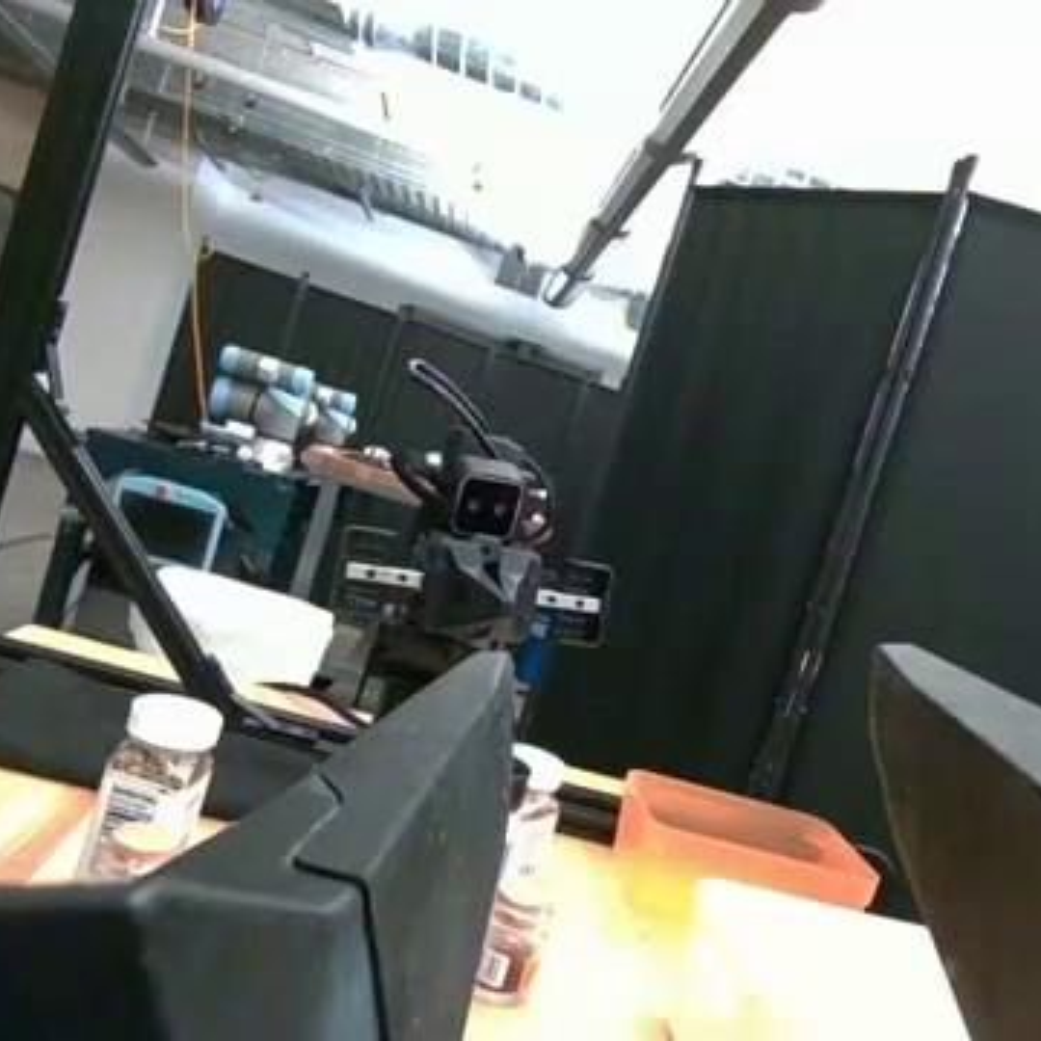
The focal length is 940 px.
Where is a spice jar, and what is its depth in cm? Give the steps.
Pixel: (154, 790)
Endpoints: (102, 778), (200, 804)
Apparent size = √((200 − 102)² + (804 − 778)²) = 101 px
Physical size ≈ 4.8 cm
Depth = focal length × physical size / apparent size = 940 × 4.8 / 101 = 44.7 cm
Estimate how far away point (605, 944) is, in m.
0.61
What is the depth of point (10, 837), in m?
0.51
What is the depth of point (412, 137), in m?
3.99
